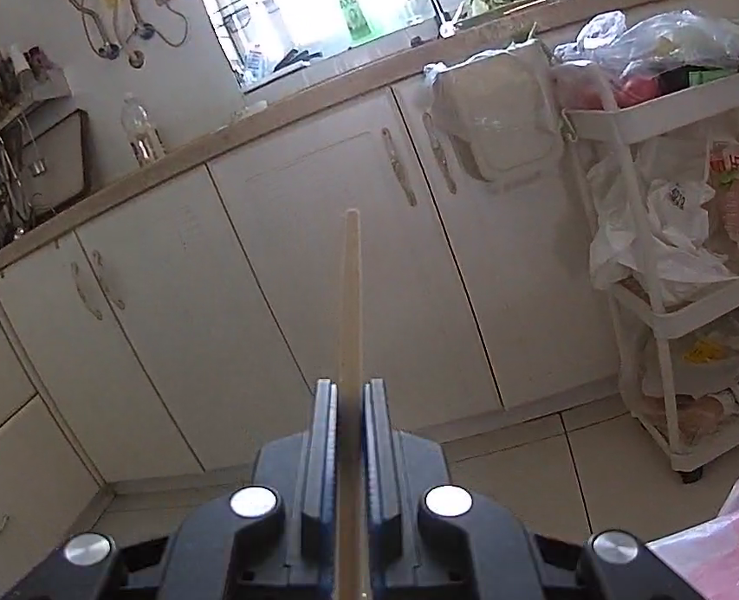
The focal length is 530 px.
Taking depth into account, what's the distance between the point at (390,308) and the point at (77,529)? -> approx 103.7 cm
Let me know the depth of the point at (111,48). -> Close to 135.2 cm.
Is it the case that the point at (288,560) lies farther from the camera than the point at (236,219)? -> no
Assess if the point at (77,529) is at a larger distance from the camera than the point at (586,239). -> yes
The point at (390,308) and the point at (117,157): which is further from the camera? -> the point at (117,157)
